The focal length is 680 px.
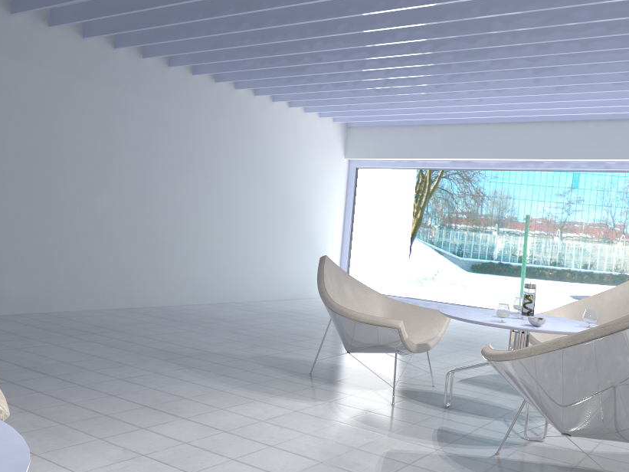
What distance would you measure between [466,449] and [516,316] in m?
0.98

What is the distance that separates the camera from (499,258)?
10.3 metres

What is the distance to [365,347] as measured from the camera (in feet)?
12.6

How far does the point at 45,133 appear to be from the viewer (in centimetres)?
578

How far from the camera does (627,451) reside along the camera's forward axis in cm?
319

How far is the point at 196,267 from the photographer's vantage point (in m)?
7.44

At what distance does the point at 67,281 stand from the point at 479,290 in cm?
652

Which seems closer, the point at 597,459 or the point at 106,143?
the point at 597,459

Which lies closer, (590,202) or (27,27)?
(27,27)

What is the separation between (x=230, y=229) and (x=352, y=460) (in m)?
5.40

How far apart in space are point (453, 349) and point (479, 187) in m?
5.18

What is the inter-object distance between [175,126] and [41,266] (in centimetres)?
208

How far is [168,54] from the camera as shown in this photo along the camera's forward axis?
641cm

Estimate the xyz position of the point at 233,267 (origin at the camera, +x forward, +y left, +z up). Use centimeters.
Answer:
(796, 96, -37)

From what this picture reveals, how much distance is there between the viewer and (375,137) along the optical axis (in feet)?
31.4

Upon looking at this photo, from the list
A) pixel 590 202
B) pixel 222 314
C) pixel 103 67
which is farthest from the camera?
pixel 590 202

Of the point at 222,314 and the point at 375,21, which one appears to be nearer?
the point at 375,21

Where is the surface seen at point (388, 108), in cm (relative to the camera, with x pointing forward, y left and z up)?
(826, -89, 153)

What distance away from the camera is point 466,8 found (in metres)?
4.79

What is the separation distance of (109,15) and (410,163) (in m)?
5.10

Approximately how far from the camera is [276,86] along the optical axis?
745 centimetres

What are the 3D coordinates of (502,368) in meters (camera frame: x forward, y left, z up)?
(2.65, -0.73, -0.51)

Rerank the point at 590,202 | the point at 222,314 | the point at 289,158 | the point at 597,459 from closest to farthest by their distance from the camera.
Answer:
1. the point at 597,459
2. the point at 222,314
3. the point at 289,158
4. the point at 590,202
